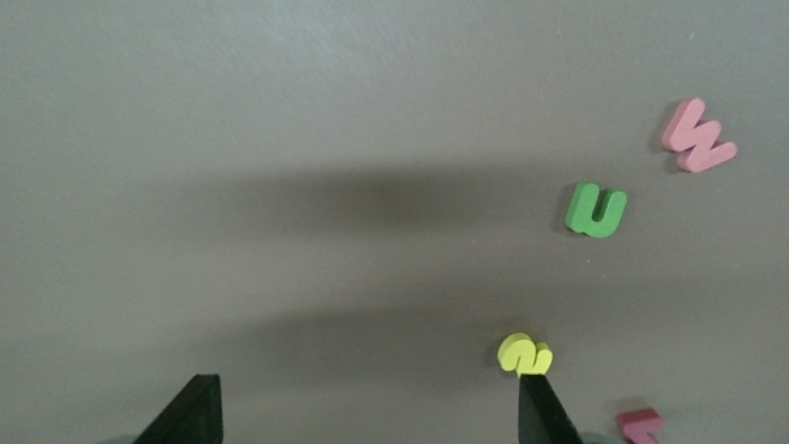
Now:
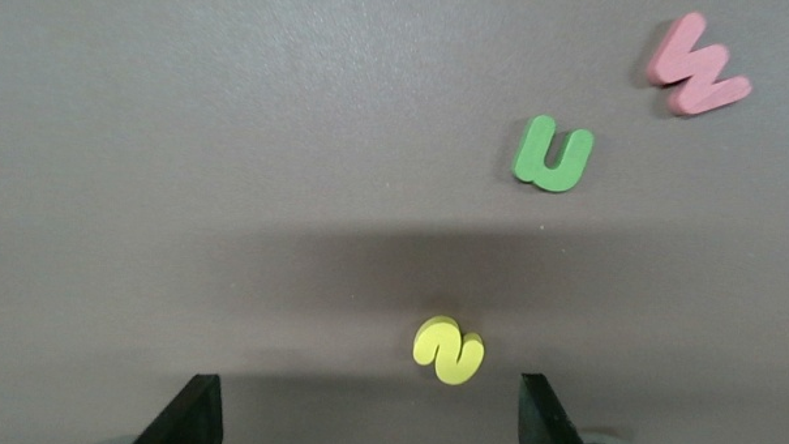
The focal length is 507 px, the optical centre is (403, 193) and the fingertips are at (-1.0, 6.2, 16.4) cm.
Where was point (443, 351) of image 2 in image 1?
[523, 360]
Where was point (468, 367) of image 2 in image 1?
[541, 369]
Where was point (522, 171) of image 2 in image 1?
[576, 225]
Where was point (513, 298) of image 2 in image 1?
[570, 315]
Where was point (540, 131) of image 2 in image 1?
[589, 194]
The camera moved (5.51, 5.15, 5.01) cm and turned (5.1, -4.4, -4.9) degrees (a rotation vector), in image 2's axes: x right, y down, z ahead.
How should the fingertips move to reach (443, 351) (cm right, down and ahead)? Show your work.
In image 1: (523, 360)
Lens distortion: small
Corrected for the turn = (523, 360) rotated by (-5.1, 4.4, 4.9) degrees = (552, 428)
Parallax in x = 552 − 443 = 109 px
Pixels from centre = 552 − 403 = 149 px
Depth = (focal length × move right − pixels from centre × move ahead) / parallax = (507 × 5.51 − 149 × 5.01) / 109 = (2793.57 − 746.49) / 109 = 2047.08 / 109 = 18.8 cm
Right of the camera = (x − centre x) × depth / focal length = (443 − 403) × 18.8 / 507 = 1.5 cm
Down from the camera = (y − centre y) × depth / focal length = (351 − 193) × 18.8 / 507 = 5.9 cm
Offset = (right, down, depth) − fingertips = (1.5, 5.9, 18.8) − (-1.0, 6.2, 16.4) = (2.5, -0.3, 2.4) cm
If I closed now, would that point be between the fingertips? no
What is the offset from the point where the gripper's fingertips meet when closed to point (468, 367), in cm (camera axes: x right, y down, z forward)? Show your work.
In image 1: (541, 369)
Lens distortion: small
Corrected for the turn = (541, 369) rotated by (-5.1, 4.4, 4.9) degrees = (571, 440)
Parallax in x = 571 − 468 = 103 px
Pixels from centre = 571 − 403 = 168 px
Depth = (focal length × move right − pixels from centre × move ahead) / parallax = (507 × 5.51 − 168 × 5.01) / 103 = (2793.57 − 841.68) / 103 = 1951.89 / 103 = 19.0 cm
Right of the camera = (x − centre x) × depth / focal length = (468 − 403) × 19.0 / 507 = 2.4 cm
Down from the camera = (y − centre y) × depth / focal length = (367 − 193) × 19.0 / 507 = 6.5 cm
Offset = (right, down, depth) − fingertips = (2.4, 6.5, 19.0) − (-1.0, 6.2, 16.4) = (3.4, 0.3, 2.6) cm
If I closed now, would that point be between the fingertips? no
